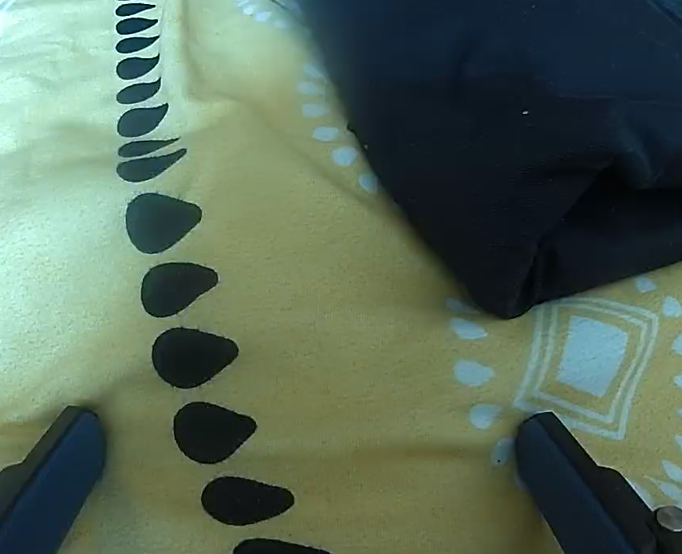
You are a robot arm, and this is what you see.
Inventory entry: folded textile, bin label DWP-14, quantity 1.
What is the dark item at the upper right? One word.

Cloth

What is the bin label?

The bin label is DWP-14.

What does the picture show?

A dark folded cloth item lies on yellow patterned fabric, with two dark gripper fingers at the bottom edge.

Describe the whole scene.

A yellow fabric printed with black teardrop shapes and pale blue-white motifs fills most of the view. A dark navy or black piece of cloth lies folded at the upper right. Two dark gripper fingers reach in from the lower corners.

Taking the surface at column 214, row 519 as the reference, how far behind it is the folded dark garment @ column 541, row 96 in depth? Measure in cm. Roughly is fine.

It's 5 cm farther away.

